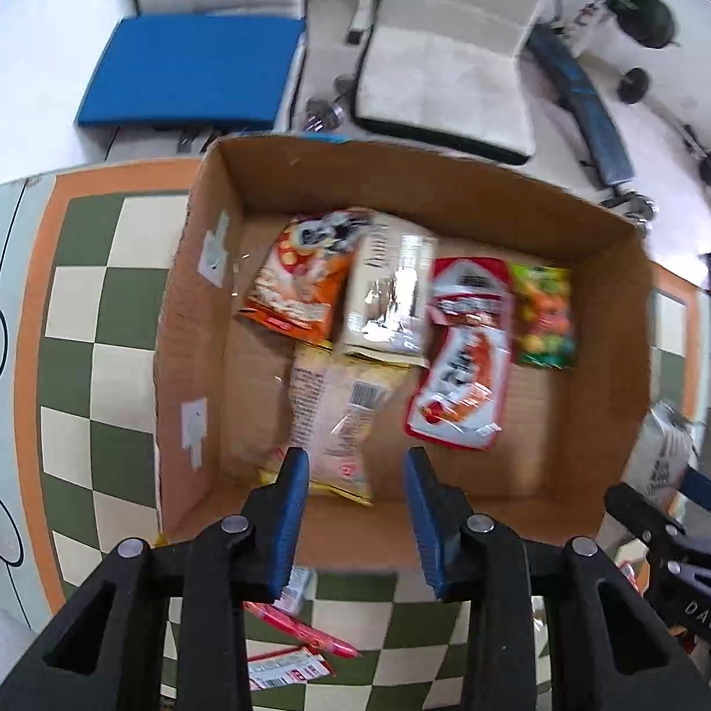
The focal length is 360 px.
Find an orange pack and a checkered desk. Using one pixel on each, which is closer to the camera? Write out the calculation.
Orange pack: pixel (294, 278), depth ≈ 23.9 cm
Checkered desk: pixel (86, 330), depth ≈ 26.4 cm
Depths: 23.9 < 26.4
Answer: orange pack
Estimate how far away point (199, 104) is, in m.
0.470
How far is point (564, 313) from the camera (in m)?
0.271
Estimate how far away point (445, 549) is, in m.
0.071
